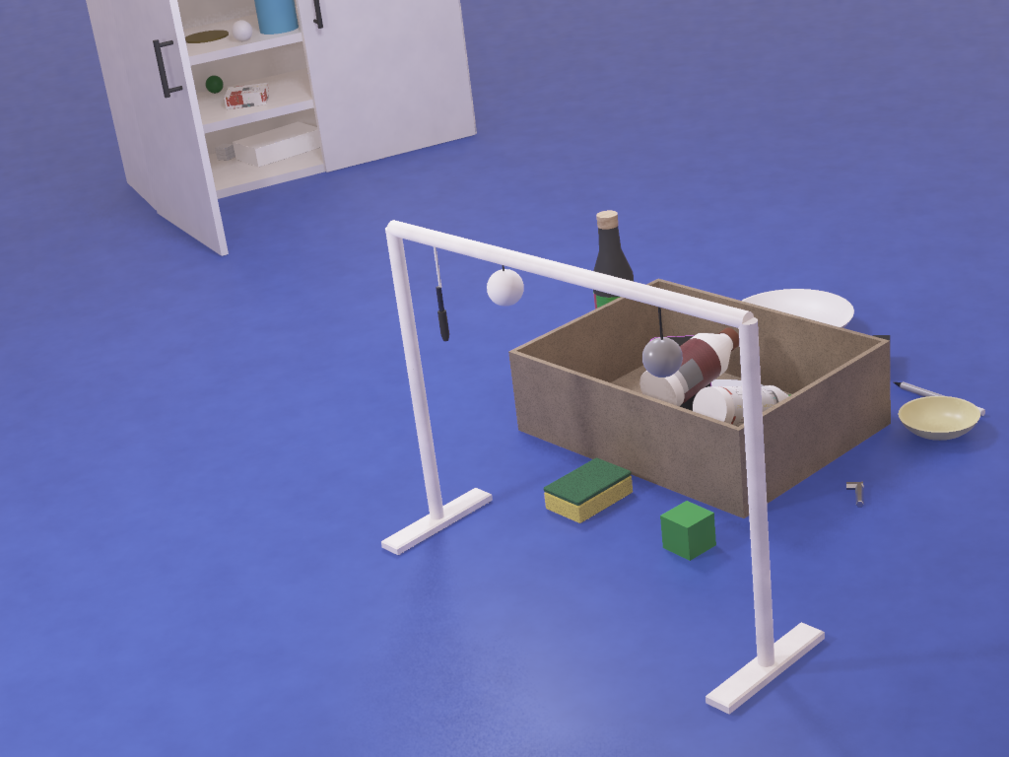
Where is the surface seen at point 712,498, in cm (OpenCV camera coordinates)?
(25.5, 14.6, 192.9)

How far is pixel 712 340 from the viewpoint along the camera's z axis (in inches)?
81.49

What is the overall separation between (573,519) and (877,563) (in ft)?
1.221

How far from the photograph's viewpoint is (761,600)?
62.11 inches

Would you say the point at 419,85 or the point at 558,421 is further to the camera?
the point at 419,85

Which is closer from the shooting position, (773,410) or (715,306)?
(715,306)

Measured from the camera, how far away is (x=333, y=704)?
165.9 cm

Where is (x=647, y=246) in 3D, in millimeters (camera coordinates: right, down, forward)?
(250, -230, 2756)

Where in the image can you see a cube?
(688,530)

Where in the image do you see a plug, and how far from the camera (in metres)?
[442, 315], 1.791 metres

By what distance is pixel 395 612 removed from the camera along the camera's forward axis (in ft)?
5.916

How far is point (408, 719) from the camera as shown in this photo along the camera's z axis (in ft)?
5.320

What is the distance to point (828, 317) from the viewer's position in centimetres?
237.0

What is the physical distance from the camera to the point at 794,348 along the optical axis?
214.2cm

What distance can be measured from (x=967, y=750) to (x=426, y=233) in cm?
77.9

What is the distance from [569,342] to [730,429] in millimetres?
395

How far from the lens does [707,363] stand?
205.2 cm

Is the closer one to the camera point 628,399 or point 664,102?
point 628,399

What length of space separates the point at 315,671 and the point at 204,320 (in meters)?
1.095
